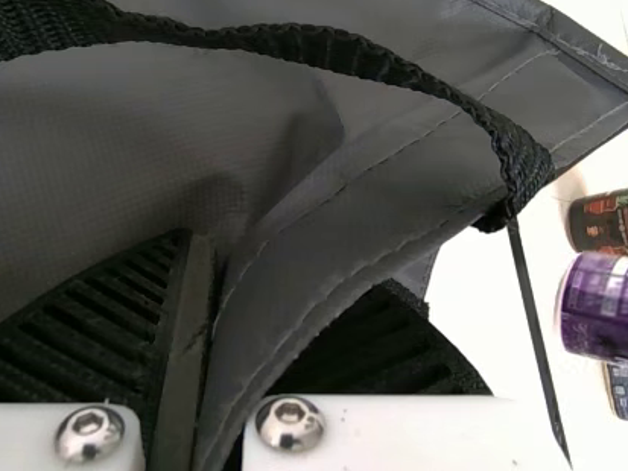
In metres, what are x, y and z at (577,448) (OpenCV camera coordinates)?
(0.240, 0.195, 0.577)

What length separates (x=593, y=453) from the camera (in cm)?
59.1

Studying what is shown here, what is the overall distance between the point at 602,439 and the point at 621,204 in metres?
0.23

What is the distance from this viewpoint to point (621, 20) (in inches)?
28.88

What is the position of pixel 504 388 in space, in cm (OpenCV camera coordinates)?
(16.0, 12.9, 52.5)

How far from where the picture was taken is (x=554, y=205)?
0.60m

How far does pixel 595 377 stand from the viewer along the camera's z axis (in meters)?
0.61

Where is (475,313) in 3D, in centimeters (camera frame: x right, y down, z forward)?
(13.4, 6.5, 51.4)

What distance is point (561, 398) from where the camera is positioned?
1.878 ft

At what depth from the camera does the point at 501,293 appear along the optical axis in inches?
21.16

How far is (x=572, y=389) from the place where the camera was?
22.97 inches

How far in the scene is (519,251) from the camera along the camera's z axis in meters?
0.56

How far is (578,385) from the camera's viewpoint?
59.0 centimetres
